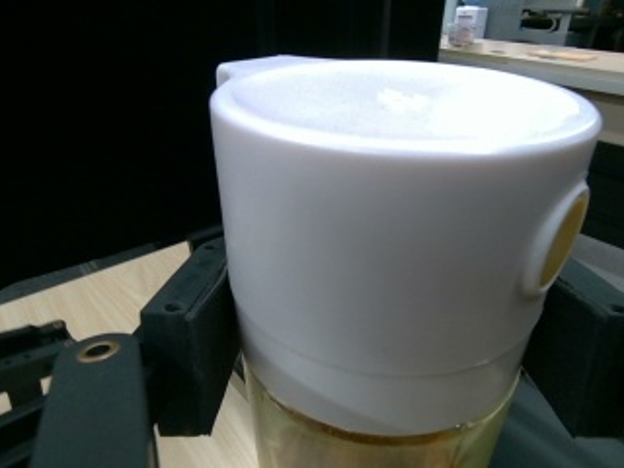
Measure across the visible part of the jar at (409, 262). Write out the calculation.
Physical size: about 4.5 cm
Edges: (229, 262), (564, 262)
Size in pixels = 564 - 229 = 335 px
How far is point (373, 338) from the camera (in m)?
0.05
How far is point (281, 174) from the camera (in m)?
0.04
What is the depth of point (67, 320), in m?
0.44
